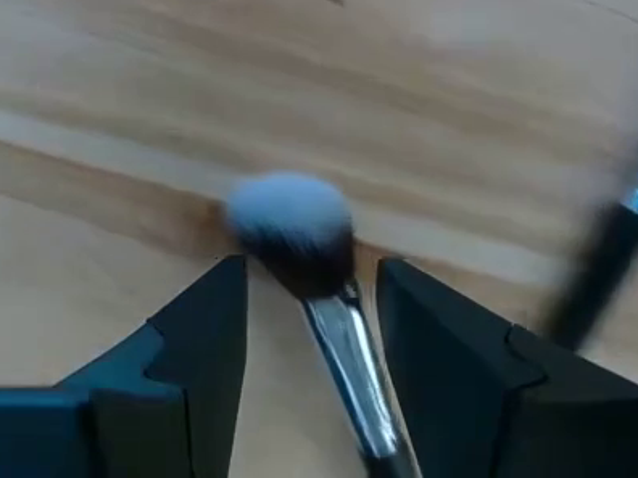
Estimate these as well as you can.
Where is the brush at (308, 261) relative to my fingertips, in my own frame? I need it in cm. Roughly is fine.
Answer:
left: 0 cm, up: 1 cm and back: 1 cm
